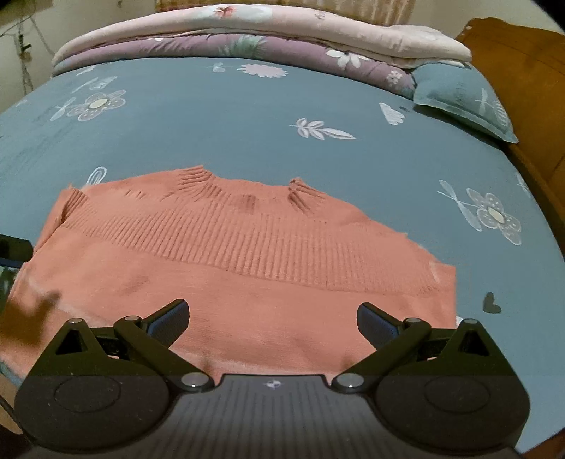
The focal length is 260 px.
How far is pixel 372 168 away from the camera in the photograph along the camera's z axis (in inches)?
15.62

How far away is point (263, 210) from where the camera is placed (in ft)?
0.971

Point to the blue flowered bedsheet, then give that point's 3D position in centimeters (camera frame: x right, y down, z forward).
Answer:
(212, 117), at (-11.1, -23.6, 44.1)

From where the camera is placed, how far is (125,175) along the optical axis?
322 mm

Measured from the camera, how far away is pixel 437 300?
0.777ft

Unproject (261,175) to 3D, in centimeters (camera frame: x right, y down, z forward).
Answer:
(-1.4, -9.3, 34.8)

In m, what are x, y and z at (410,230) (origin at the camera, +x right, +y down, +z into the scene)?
(0.186, -0.019, 0.321)

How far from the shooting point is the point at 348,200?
0.339 metres

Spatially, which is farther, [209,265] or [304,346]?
[209,265]

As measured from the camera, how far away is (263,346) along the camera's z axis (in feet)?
0.634

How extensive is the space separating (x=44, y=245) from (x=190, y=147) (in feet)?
0.835

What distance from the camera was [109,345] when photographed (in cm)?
7.8

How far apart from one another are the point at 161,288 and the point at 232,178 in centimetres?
18.2

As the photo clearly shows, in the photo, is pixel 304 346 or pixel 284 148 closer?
pixel 304 346

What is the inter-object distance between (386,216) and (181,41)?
0.919 meters

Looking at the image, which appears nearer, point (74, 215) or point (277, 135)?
point (74, 215)

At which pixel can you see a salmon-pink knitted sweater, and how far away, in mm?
[226,254], 239 mm

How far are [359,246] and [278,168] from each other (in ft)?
0.547

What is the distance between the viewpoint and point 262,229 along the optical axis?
267 millimetres

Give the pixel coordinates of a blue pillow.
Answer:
(466, 99)
